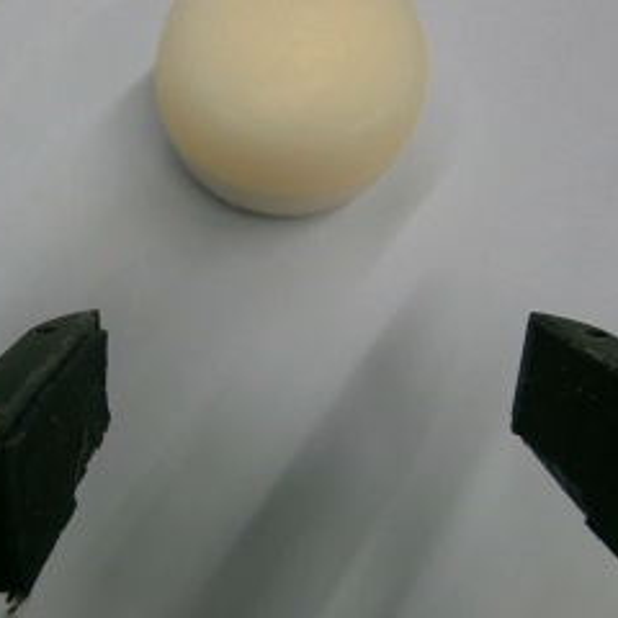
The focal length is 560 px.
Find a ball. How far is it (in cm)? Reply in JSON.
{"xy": [292, 99], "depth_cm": 12.8}
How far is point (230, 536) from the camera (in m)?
0.13
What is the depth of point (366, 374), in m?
0.14
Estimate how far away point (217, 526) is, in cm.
13.2
